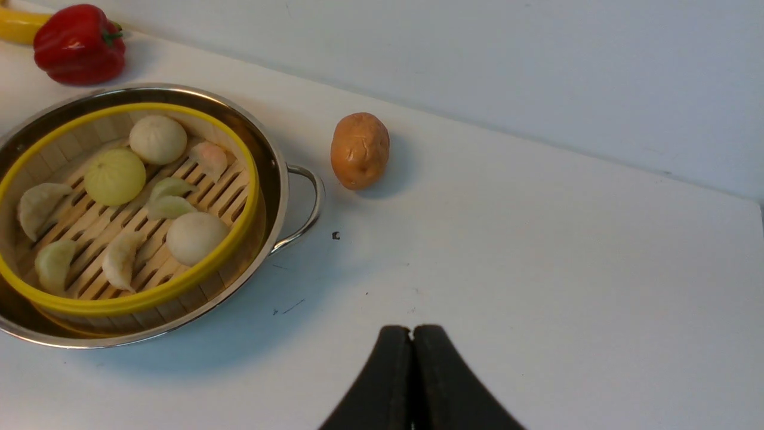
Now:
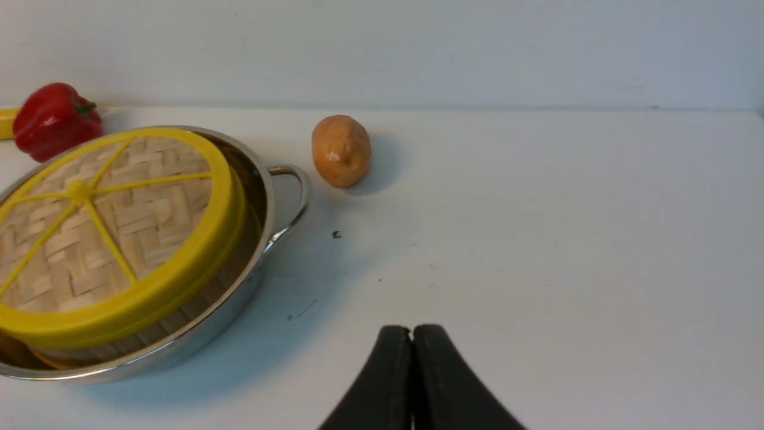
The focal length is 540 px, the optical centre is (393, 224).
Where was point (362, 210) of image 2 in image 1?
[365, 215]
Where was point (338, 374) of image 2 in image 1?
[311, 379]
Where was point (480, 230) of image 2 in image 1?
[472, 265]
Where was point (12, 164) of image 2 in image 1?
[26, 75]
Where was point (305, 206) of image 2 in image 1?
[317, 217]
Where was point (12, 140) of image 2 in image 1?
[29, 49]
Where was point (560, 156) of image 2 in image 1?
[565, 205]
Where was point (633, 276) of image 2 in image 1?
[598, 347]
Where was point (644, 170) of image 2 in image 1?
[638, 240]
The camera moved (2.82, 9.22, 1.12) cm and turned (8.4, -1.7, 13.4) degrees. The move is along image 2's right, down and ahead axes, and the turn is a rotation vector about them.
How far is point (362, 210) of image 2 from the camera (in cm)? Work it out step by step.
Match in image 1: (365, 215)
Lens distortion: small
With the camera's turn undone = (365, 215) rotated by (-8.4, 1.7, -13.4) degrees = (389, 299)
Shift in y = 299 − 210 = 89 px
Pixels from centre = 299 − 224 = 75 px
Depth = (focal length × move down − pixels from centre × move ahead) / shift = (540 × 9.22 − 75 × 1.12) / 89 = (4978.8 − 84) / 89 = 4894.8 / 89 = 55.0 cm
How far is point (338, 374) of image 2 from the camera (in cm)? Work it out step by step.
Match in image 1: (311, 379)
Lens distortion: small
With the camera's turn undone = (311, 379) rotated by (-8.4, 1.7, -13.4) degrees = (373, 482)
Shift in y = 482 − 374 = 108 px
Pixels from centre = 482 − 224 = 258 px
Depth = (focal length × move down − pixels from centre × move ahead) / shift = (540 × 9.22 − 258 × 1.12) / 108 = (4978.8 − 288.96) / 108 = 4689.84 / 108 = 43.4 cm
